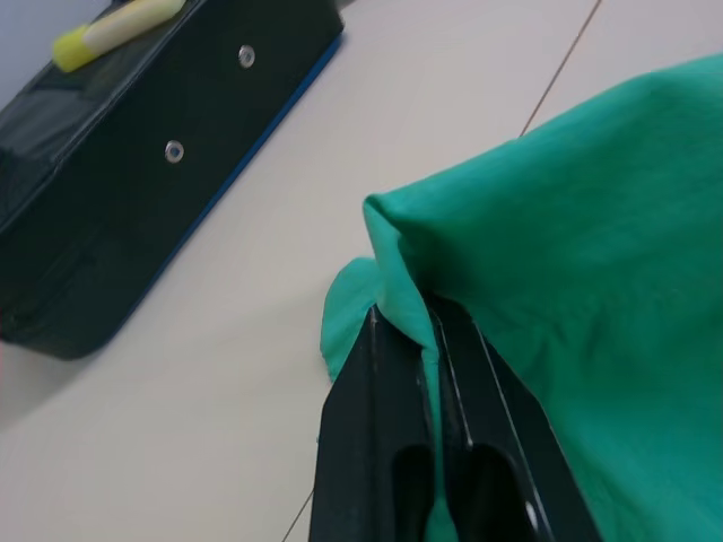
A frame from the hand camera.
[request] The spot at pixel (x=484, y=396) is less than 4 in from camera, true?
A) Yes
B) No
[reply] A) Yes
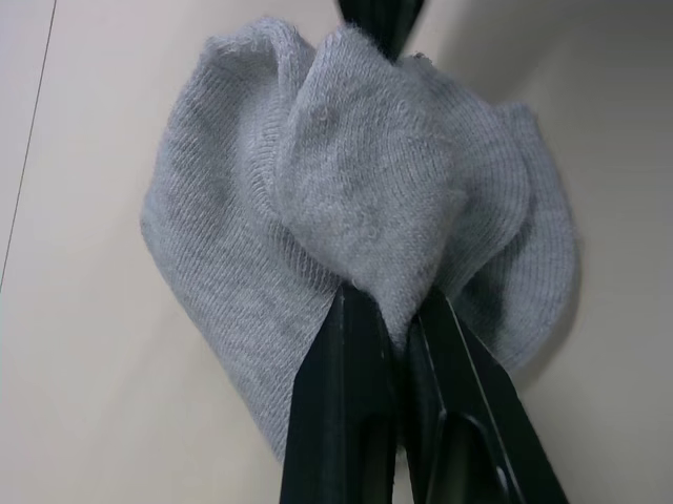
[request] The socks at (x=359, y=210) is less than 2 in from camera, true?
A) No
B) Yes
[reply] A) No
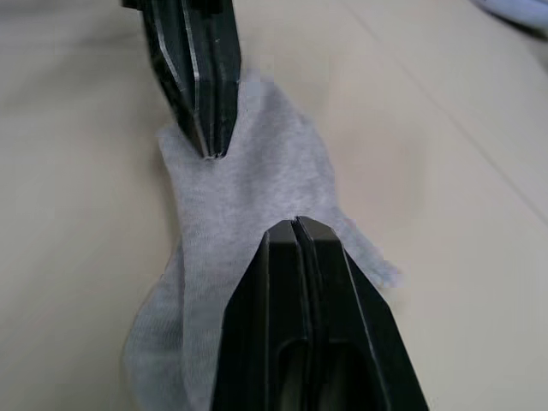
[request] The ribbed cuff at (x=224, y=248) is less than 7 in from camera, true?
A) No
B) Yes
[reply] B) Yes
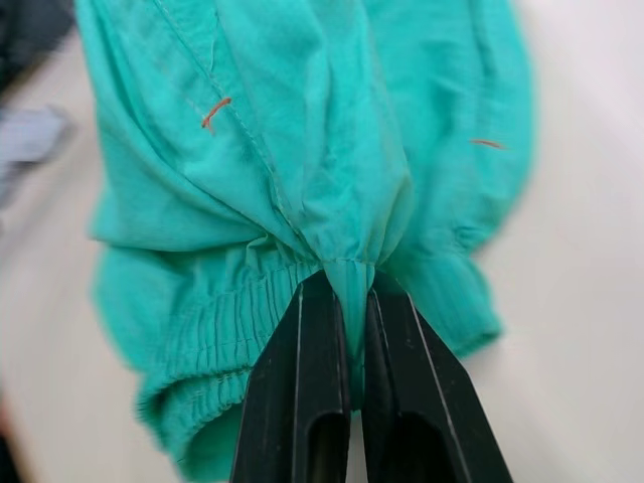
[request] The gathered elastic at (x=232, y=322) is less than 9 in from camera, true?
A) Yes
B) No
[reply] A) Yes
